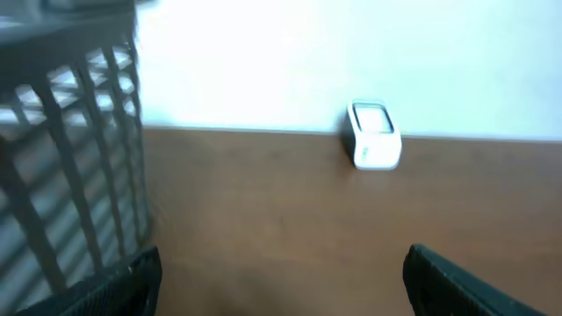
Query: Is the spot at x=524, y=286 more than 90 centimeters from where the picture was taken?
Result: no
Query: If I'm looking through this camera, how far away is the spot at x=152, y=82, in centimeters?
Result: 56.7
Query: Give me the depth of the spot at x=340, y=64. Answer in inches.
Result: 22.5
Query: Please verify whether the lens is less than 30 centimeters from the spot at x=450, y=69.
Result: no
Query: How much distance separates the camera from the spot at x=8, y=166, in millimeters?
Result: 121
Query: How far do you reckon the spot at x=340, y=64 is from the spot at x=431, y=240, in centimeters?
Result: 36.2
